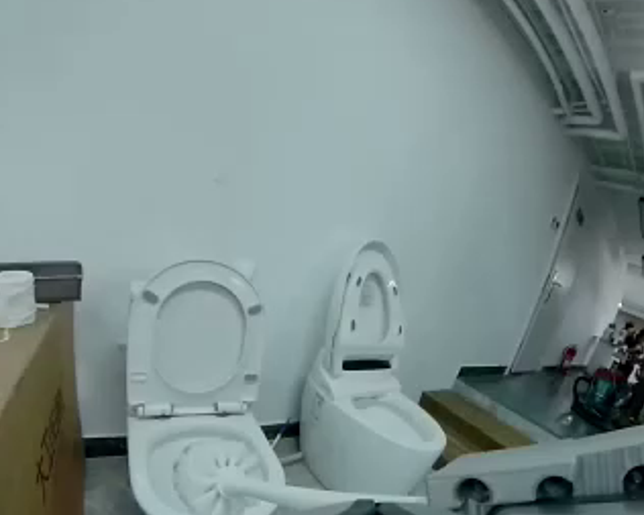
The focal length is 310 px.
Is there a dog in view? No, there isn't.
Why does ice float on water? Ice floats because it is less dense than liquid water.
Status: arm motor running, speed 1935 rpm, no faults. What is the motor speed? The motor speed is 1935 rpm.
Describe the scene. Two white fixtures with raised lids stand against a plain wall, and a white tool with a long handle reaches into the nearer one. A cardboard box is on the left, and a door and exposed ceiling pipes are on the right.
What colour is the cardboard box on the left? Brown.
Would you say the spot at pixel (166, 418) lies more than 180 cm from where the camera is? no
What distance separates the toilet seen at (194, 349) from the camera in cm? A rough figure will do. The scene depth at the toilet seen at (194, 349) is 77 cm.
